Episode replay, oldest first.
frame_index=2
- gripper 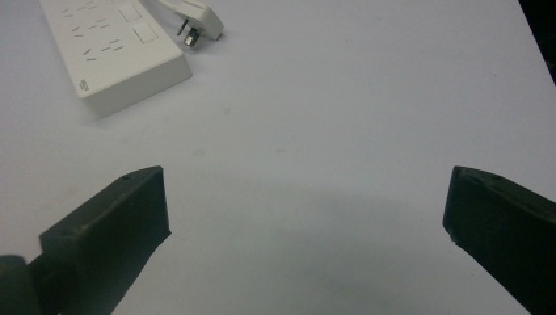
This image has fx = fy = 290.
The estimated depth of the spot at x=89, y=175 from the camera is 19.8 cm.
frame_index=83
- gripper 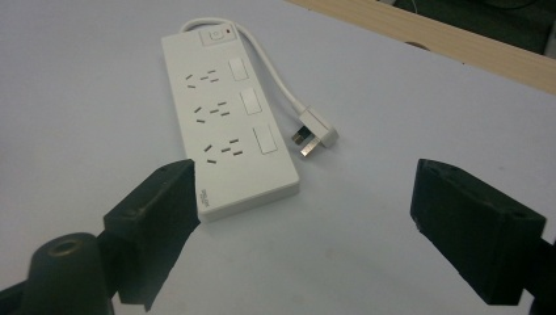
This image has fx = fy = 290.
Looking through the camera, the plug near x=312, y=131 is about 25.1 cm away.
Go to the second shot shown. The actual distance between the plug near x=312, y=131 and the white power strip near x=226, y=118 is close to 8.1 cm.
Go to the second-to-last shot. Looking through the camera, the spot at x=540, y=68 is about 23.3 cm away.
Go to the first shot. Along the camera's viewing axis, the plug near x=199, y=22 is 25.8 cm out.
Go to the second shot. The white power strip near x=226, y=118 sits 26.4 cm from the camera.
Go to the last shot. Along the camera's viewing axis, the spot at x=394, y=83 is 31.7 cm out.
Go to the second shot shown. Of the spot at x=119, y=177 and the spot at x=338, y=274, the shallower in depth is the spot at x=338, y=274.
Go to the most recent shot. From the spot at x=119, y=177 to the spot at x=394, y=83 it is 29.9 cm.
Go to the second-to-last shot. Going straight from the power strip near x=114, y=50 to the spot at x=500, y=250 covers 28.2 cm.
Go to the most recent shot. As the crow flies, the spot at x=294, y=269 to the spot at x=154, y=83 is 24.6 cm.
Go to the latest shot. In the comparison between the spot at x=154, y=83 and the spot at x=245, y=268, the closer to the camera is the spot at x=245, y=268.
